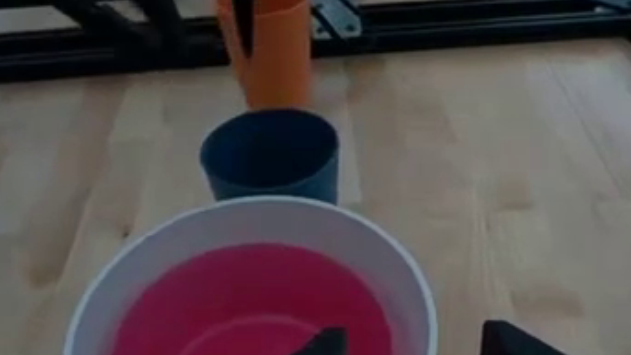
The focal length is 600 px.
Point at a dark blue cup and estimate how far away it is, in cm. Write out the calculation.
Pixel: (269, 151)
Edge pixels: (201, 152), (337, 157)
Span in pixels = √((337 − 201)² + (157 − 152)²) = 136 px
Real span ≈ 7.8 cm
Distance from the camera = focal length × real span / span in pixels = 600 × 7.8 / 136 = 34.4 cm
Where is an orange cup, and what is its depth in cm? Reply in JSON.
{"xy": [273, 74], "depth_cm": 50.7}
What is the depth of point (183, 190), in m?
0.475
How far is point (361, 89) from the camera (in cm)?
57.6
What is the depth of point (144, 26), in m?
0.601
